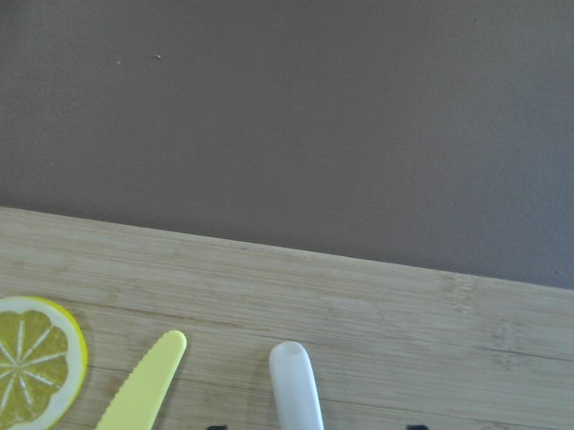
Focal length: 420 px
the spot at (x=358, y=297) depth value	19.3cm
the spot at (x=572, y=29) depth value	27.0cm
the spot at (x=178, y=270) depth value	18.9cm
